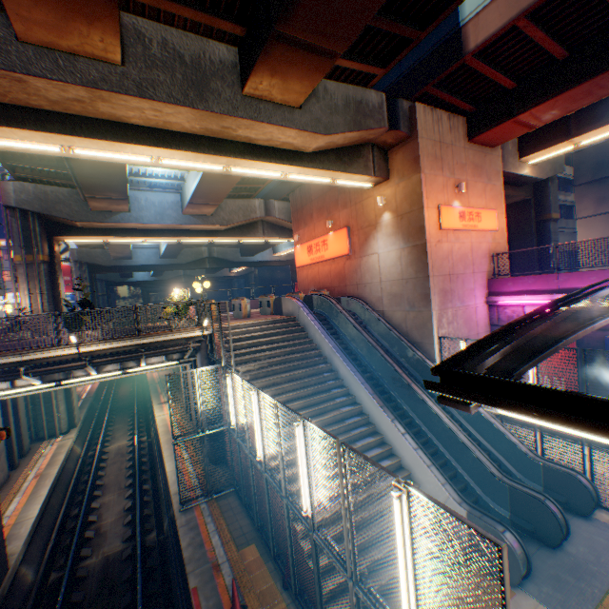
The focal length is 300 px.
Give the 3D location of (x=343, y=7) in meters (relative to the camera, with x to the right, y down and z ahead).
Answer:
(0.90, -6.94, 7.11)

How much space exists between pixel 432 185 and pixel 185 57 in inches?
413

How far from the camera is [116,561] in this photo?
34.3 ft

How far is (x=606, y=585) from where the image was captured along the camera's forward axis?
696 cm

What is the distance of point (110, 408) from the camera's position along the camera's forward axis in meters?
26.5

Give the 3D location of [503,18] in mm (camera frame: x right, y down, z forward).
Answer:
(6511, -9339, 9945)

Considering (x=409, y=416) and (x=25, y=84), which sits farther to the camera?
(x=409, y=416)

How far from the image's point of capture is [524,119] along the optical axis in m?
13.1

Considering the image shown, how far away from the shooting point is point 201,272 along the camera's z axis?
2712 inches

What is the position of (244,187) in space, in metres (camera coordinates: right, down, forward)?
(-4.50, -8.69, 22.69)

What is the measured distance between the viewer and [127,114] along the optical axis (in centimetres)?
896

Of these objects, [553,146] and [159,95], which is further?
[553,146]

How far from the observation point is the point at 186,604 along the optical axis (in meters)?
8.12

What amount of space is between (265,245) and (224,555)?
33.4 metres

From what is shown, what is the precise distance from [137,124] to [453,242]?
13318 millimetres

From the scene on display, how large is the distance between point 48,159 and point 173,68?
11.9 m

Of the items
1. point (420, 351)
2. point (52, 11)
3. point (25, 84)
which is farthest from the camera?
point (420, 351)

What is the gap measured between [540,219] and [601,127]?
728cm

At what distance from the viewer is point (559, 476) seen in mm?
9359

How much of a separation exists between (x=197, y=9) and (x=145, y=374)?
3771 cm

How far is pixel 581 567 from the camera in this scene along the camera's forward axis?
7426 millimetres

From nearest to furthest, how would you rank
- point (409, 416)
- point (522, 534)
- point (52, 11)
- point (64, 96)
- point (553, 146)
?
point (52, 11) < point (64, 96) < point (522, 534) < point (409, 416) < point (553, 146)

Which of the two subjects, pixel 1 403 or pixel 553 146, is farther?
pixel 553 146
